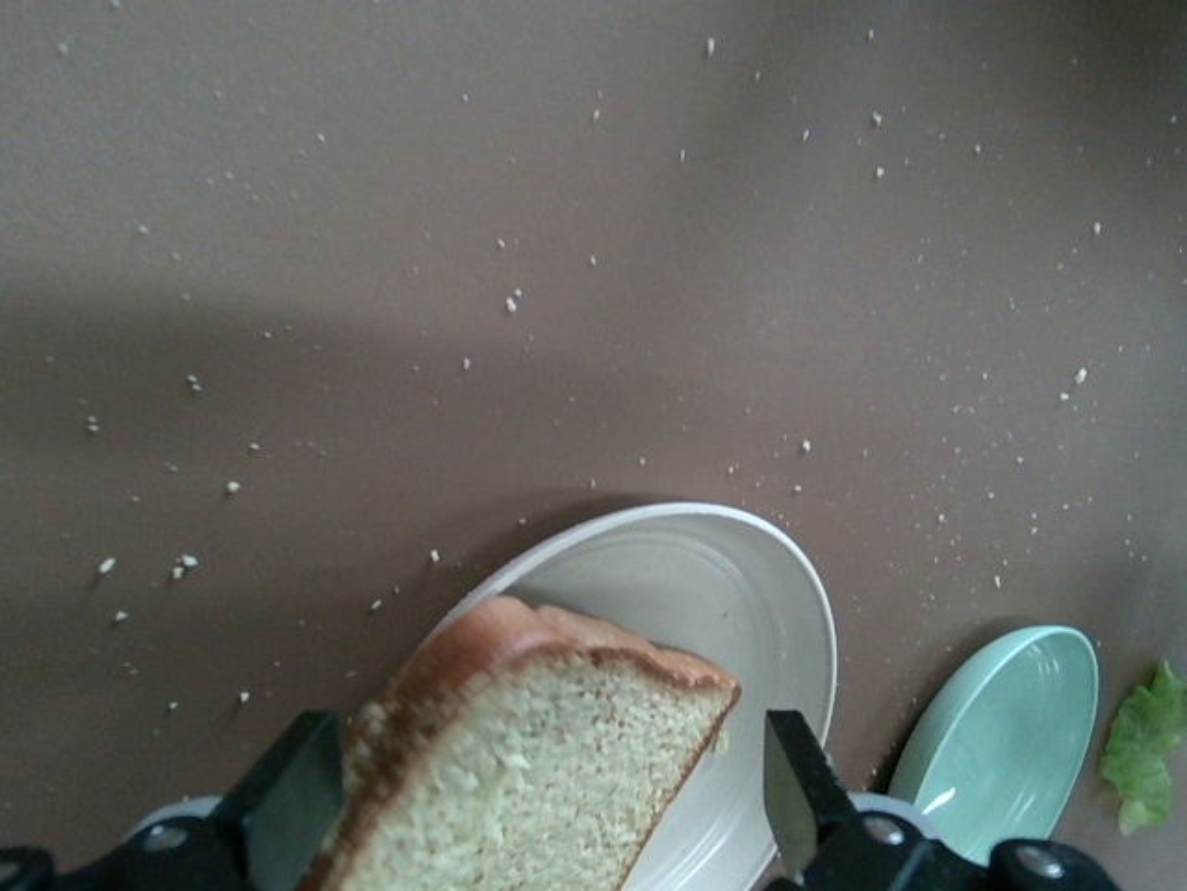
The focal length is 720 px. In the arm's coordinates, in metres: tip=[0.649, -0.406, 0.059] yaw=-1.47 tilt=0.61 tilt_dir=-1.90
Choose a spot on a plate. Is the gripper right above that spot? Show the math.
Plate: pixel (701, 580)
Where the gripper would land: (511, 675)
Offset right in the picture ≈ 0.096 m
Offset up in the picture ≈ -0.020 m (as if seen from straight overhead; perspective puts the point's pixel above the landing spot)
Picture right, in the arm's axes = (cos(yaw), sin(yaw)) = (cos(-1.47), sin(-1.47)) = (0.101, -0.995)
Picture up, in the arm's axes = (-sin(yaw), cos(yaw)) = (0.995, 0.101)
Move = offset right * picture right + offset up * picture up = 0.096 * (0.101, -0.995) + (-0.020) * (0.995, 0.101) = (-0.010, -0.098) m
New position = tip + move = (0.649, -0.406) + (-0.010, -0.098) = (0.639, -0.504) m
Distance to move = sqrt((-0.010)^2 + (-0.098)^2) = 0.099 m
Lined up (within 0.02 m)? 0.099 >= 0.02, so no
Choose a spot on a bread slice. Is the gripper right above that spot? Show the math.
Bread slice: pixel (529, 747)
Where the gripper would land: (511, 675)
Offset right in the picture ≈ 0.004 m
Offset up in the picture ≈ -0.024 m
Picture right, in the arm's axes = (cos(yaw), sin(yaw)) = (cos(-1.47), sin(-1.47)) = (0.101, -0.995)
Picture up, in the arm's axes = (-sin(yaw), cos(yaw)) = (0.995, 0.101)
Move = offset right * picture right + offset up * picture up = 0.004 * (0.101, -0.995) + (-0.024) * (0.995, 0.101) = (-0.023, -0.006) m
New position = tip + move = (0.649, -0.406) + (-0.023, -0.006) = (0.626, -0.412) m
Distance to move = sqrt((-0.023)^2 + (-0.006)^2) = 0.024 m
Lined up (within 0.02 m)? 0.024 >= 0.02, so no
